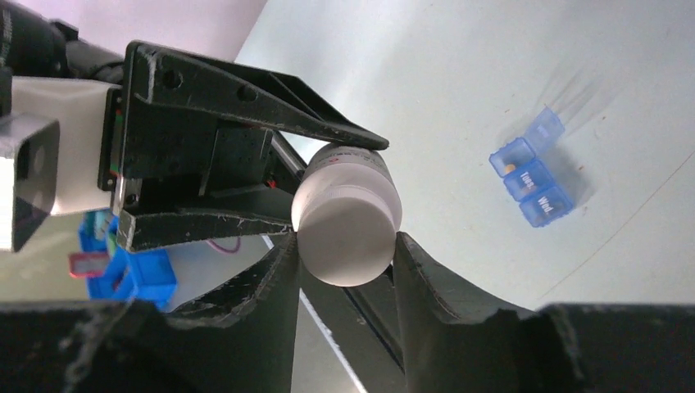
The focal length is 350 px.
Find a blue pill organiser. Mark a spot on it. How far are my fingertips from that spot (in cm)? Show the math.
Where the fingertips would meet: pixel (349, 238), depth ≈ 14.9 cm
Blue pill organiser: pixel (534, 188), depth ≈ 33.0 cm
Ahead = object depth − fingertip depth = 33.0 − 14.9 = 18.1 cm
Right of the fingertips ≈ 17.4 cm
Down from the fingertips ≈ -2.6 cm
Distance = √(ahead² + right² + down²) = √(18.1² + 17.4² + (-2.6)²) = 25.2 cm
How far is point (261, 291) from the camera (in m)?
0.08
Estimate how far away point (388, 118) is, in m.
0.47
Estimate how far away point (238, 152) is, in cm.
21.2
